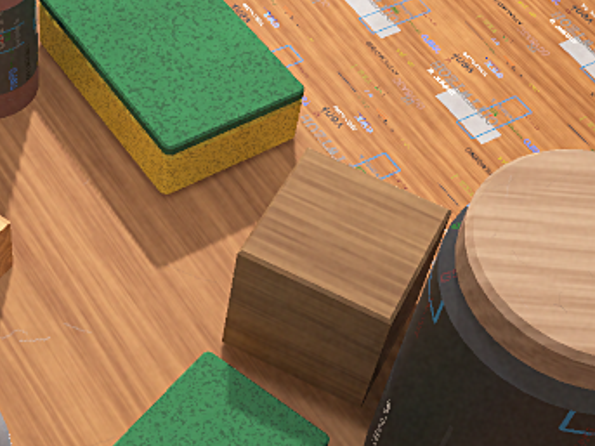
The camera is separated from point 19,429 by 46.0 centimeters.
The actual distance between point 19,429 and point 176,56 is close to 18.5 centimeters.
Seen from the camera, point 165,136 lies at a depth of 52.1 centimeters.
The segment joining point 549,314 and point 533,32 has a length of 133.9 centimeters.
